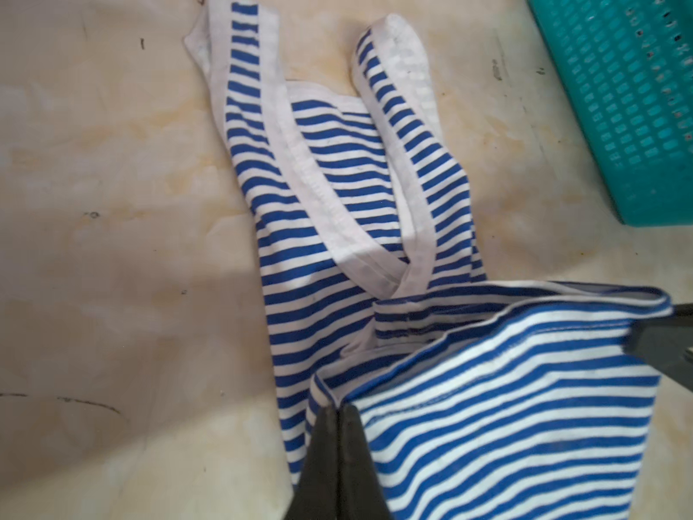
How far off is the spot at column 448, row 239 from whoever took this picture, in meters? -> The spot at column 448, row 239 lies at roughly 0.195 m from the camera.
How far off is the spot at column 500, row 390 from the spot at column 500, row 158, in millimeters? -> The segment joining the spot at column 500, row 158 and the spot at column 500, row 390 has a length of 205 mm.
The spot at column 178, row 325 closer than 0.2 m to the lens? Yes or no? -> Yes.
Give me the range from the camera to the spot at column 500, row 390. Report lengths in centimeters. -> From where the picture was taken, the spot at column 500, row 390 is about 12.2 cm away.
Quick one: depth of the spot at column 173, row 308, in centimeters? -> Measured from the camera, the spot at column 173, row 308 is 13.4 cm away.
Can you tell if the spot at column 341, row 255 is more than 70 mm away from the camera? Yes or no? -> Yes.
